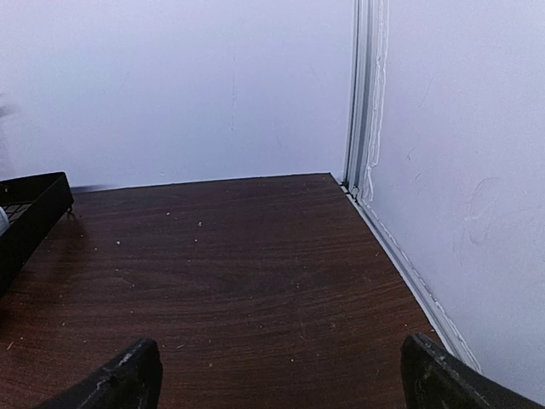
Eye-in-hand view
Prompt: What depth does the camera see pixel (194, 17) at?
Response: 36.4cm

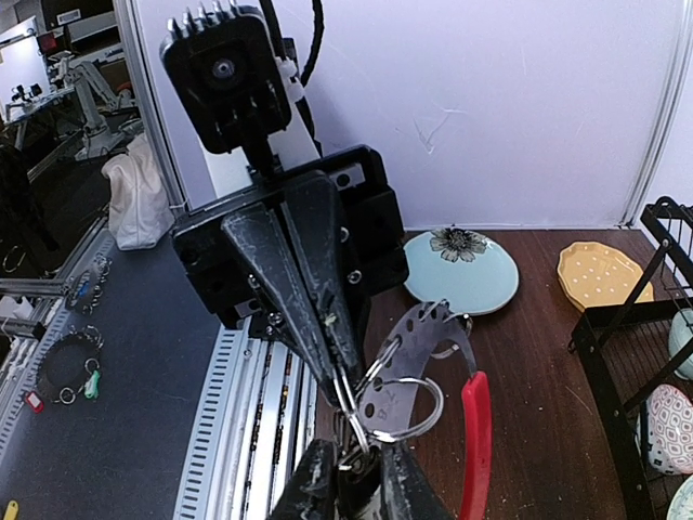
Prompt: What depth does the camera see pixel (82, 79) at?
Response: 88.7cm

